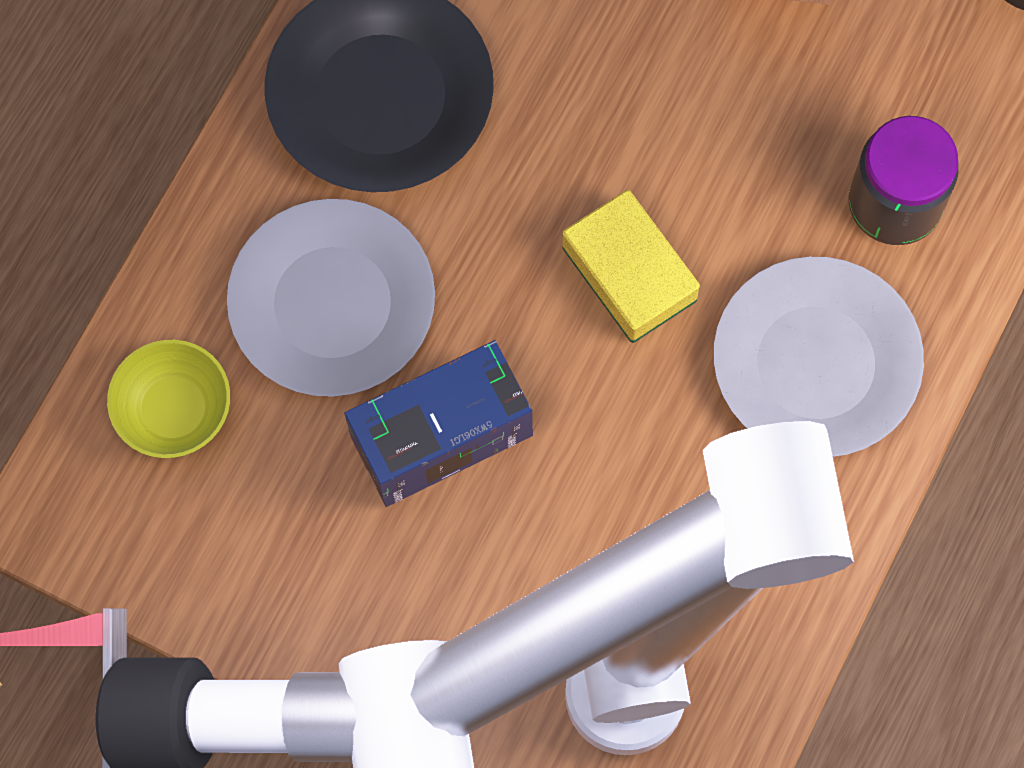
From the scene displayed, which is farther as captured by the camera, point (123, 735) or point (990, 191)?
point (990, 191)

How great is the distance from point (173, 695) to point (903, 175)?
776mm

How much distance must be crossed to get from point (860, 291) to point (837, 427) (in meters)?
0.116

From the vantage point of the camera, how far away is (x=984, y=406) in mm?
2780

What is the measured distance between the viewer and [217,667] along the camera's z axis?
78.39 inches

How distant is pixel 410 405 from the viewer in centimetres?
197.2

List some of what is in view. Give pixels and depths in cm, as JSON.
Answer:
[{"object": "plate", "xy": [330, 297], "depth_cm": 207.4}, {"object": "sponge", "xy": [630, 266], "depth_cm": 204.2}]

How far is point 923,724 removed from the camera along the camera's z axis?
2681 millimetres

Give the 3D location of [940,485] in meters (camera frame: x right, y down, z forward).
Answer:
(0.469, 0.111, 2.755)

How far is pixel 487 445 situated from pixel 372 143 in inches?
11.47

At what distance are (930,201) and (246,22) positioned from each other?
1.156 metres

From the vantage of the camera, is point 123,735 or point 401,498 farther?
point 401,498

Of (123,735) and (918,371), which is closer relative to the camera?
(123,735)

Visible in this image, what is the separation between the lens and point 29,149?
2.878 m

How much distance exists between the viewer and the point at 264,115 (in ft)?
6.972

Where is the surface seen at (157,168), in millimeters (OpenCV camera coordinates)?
(-404, -246, 2870)

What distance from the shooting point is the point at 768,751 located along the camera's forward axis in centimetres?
196.8

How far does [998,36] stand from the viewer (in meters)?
2.139
